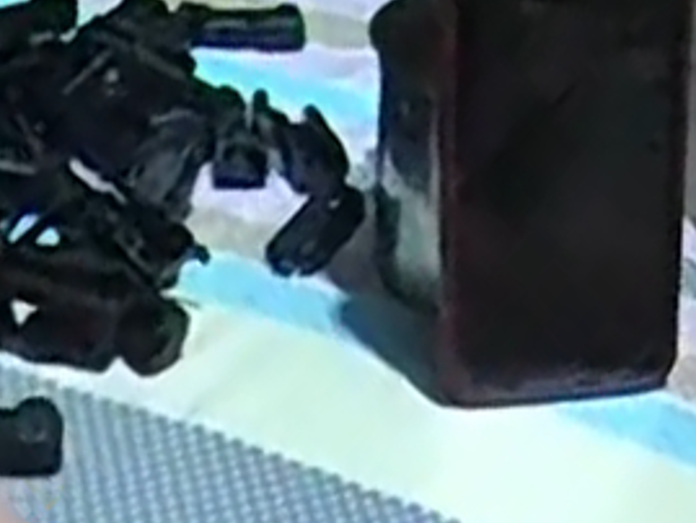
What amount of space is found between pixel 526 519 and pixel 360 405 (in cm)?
6.6

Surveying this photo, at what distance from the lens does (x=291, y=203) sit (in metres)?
0.625

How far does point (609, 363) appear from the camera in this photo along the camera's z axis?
20.76 inches

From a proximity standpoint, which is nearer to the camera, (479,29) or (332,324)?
(479,29)

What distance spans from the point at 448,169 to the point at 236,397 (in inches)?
4.39

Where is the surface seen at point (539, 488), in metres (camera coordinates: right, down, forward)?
(0.061, 0.073, 0.519)

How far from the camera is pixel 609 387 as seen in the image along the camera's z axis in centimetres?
52.6

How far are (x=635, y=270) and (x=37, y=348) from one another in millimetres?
197

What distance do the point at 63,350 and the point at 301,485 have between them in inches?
3.99

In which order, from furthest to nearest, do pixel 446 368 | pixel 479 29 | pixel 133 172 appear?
pixel 133 172 → pixel 446 368 → pixel 479 29

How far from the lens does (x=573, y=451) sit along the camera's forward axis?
51.2cm

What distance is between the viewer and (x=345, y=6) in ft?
2.429

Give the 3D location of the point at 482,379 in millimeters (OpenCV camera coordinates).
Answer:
(44, 39, 535)

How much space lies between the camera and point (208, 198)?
2.074 feet

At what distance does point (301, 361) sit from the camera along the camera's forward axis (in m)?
0.551

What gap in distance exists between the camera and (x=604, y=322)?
524 millimetres

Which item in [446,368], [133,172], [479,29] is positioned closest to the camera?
[479,29]

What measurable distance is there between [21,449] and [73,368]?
4.7cm

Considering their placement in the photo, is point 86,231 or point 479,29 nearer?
point 479,29

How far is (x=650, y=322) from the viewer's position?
52.4cm

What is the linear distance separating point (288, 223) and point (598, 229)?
0.129 m

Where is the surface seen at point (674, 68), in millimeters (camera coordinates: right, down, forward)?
(100, -59, 498)
